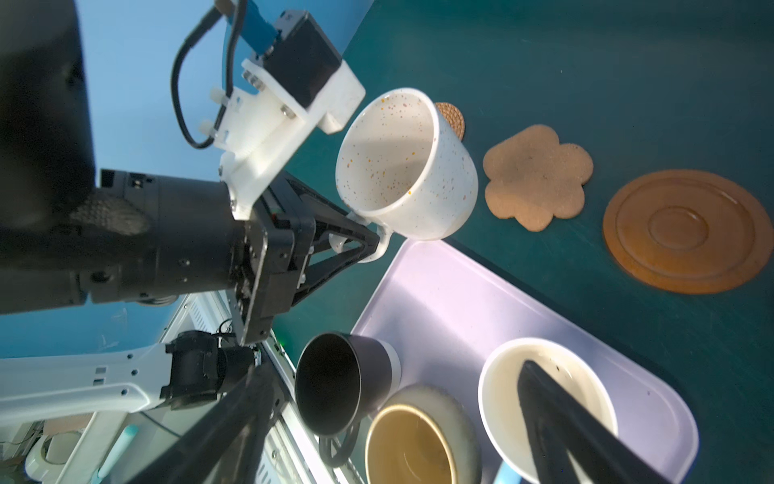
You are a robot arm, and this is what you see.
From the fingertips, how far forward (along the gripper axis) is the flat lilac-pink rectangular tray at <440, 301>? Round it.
0.20 m
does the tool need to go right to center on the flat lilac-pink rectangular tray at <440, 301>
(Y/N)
Y
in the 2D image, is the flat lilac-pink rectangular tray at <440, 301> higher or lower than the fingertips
higher
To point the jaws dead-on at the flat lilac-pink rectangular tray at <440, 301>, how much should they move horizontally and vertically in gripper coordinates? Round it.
0.07 m right, then 0.15 m down
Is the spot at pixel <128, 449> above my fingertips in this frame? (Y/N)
N
